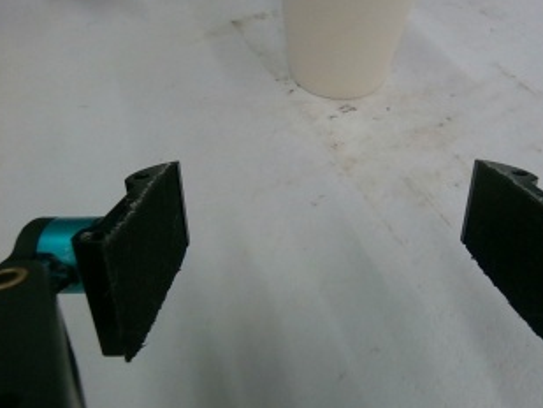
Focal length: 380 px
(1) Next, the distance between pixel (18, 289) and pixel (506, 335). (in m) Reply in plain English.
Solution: About 0.138 m apart.
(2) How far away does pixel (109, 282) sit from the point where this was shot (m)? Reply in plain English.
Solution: I'd estimate 0.071 m.
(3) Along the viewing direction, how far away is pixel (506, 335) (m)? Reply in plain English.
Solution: Its depth is about 0.124 m.
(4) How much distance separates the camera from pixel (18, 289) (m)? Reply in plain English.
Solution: 0.064 m from the camera.
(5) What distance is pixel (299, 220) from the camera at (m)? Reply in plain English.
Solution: Roughly 0.152 m from the viewpoint.
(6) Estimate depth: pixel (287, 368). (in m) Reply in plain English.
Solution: About 0.121 m from the camera.
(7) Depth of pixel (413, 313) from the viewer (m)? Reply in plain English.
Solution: Somewhere near 0.129 m.
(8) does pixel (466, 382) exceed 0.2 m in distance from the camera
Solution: Nope.
